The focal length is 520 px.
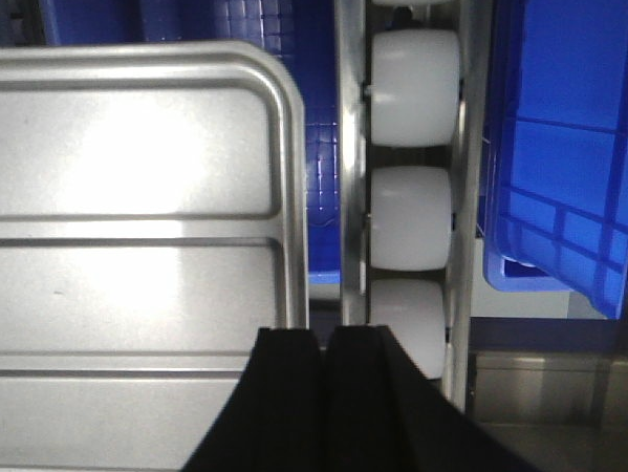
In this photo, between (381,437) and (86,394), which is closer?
(381,437)

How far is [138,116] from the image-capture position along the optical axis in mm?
137

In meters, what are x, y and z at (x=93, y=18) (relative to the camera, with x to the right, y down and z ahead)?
(-0.236, -0.233, 0.554)

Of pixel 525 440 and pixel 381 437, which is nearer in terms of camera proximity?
pixel 381 437

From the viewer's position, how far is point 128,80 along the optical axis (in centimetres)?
13.3

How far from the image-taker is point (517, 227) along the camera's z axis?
20.66 inches

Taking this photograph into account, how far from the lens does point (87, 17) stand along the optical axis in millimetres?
545

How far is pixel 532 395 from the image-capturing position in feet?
0.658

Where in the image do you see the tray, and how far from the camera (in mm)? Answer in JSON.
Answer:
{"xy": [130, 280], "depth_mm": 153}

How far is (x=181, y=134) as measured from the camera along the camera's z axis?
5.41 inches

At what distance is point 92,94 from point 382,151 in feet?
0.264

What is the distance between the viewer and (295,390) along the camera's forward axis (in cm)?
9.1

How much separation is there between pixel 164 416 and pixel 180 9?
1.995 feet

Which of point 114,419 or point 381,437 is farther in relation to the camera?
point 114,419

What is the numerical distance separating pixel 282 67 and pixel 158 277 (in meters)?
0.070

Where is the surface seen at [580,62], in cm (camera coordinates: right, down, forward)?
(20.8, -13.6, 40.4)

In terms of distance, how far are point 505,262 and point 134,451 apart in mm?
475

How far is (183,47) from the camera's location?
0.126 meters
